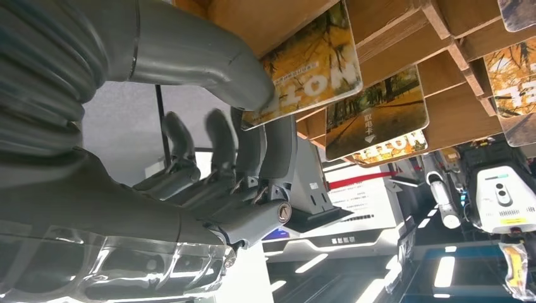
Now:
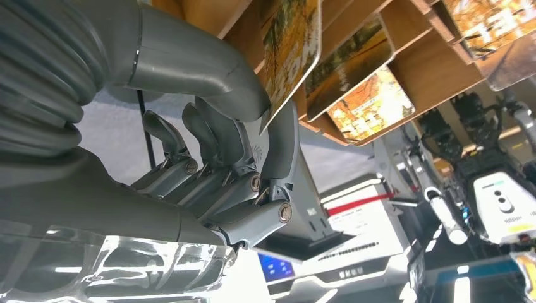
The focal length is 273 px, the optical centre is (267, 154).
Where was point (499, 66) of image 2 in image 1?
[520, 124]
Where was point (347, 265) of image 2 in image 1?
[340, 233]
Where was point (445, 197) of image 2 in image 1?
[446, 182]
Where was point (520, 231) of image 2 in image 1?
[513, 224]
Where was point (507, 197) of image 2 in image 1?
[507, 191]
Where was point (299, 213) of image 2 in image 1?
[302, 185]
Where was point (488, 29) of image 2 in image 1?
[521, 94]
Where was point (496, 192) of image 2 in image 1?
[498, 185]
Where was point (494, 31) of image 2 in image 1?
[526, 97]
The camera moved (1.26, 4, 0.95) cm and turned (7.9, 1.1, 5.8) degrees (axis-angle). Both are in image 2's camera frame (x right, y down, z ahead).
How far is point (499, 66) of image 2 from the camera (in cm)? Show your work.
In image 1: (520, 124)
Lens distortion: small
Without the rotation = (520, 124) rotated by (-7.9, -1.1, -5.8) degrees = (505, 137)
Disparity in y = 137 − 66 = 71 px
Pixels from centre = 137 − 154 = -17 px
Depth = (focal length × move down − pixels from centre × move ahead) / disparity = (273 × 4 − (-17) × 0.95) / 71 = (1092 − (-16.15)) / 71 = 1108.15 / 71 = 15.6 cm
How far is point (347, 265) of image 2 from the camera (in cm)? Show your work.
In image 1: (340, 233)
Lens distortion: small
Without the rotation = (340, 233) rotated by (-7.9, -1.1, -5.8) degrees = (348, 267)
Disparity in y = 267 − 265 = 2 px, too small to triangulate
Depth ≈ 737.8 cm
